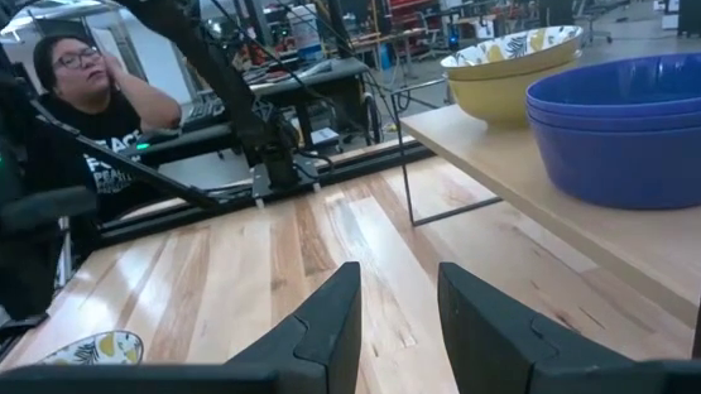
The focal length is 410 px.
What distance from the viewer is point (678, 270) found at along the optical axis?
0.164 metres

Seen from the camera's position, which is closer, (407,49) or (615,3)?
(407,49)

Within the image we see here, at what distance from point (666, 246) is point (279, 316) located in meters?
0.363

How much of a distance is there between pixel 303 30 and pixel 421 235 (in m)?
1.350

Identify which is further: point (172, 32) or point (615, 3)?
point (615, 3)

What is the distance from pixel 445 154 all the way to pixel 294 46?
4.784 feet

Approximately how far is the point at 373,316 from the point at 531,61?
0.272 metres

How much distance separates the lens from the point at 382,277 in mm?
471

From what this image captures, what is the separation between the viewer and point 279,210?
2.401 feet

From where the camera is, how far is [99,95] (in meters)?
1.402

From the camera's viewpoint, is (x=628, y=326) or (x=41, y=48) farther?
(x=41, y=48)

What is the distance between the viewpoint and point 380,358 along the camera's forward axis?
35.7cm

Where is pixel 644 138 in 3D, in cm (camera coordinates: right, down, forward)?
(13.3, -2.6, 18.0)

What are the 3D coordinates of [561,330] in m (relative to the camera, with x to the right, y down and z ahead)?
(0.035, 0.022, 0.066)

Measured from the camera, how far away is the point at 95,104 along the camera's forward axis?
1.415m

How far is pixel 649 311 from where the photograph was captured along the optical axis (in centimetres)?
33.6

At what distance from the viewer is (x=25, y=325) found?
54.0cm

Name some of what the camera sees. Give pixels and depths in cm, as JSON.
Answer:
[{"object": "person", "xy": [82, 115], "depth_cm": 142.1}]
